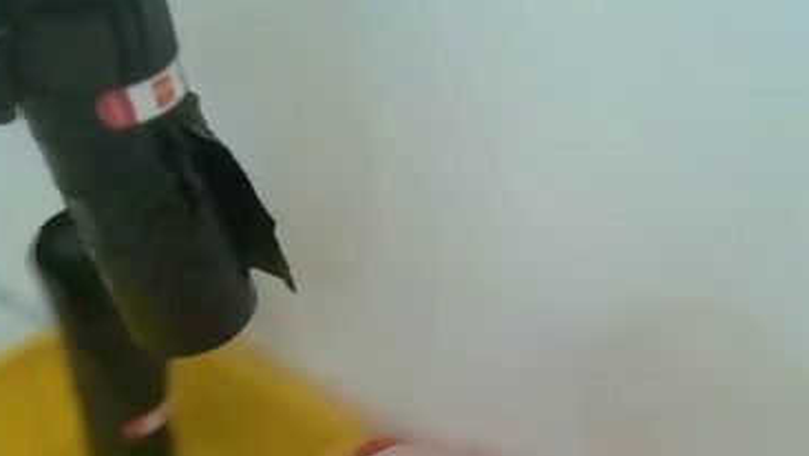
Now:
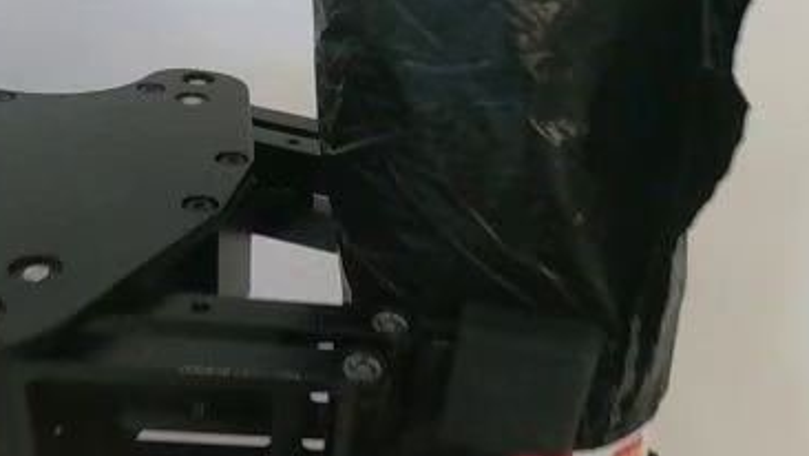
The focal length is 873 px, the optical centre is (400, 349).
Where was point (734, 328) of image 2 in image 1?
out of view
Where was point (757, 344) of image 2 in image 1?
out of view
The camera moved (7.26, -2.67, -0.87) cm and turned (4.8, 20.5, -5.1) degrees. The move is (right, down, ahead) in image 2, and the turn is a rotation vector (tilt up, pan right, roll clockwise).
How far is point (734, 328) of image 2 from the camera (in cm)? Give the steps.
Same point in image 1: out of view, so can't triangulate
Estimated depth ≈ 23.7 cm
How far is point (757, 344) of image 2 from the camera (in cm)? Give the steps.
Same point in image 1: out of view, so can't triangulate
Estimated depth ≈ 23.7 cm
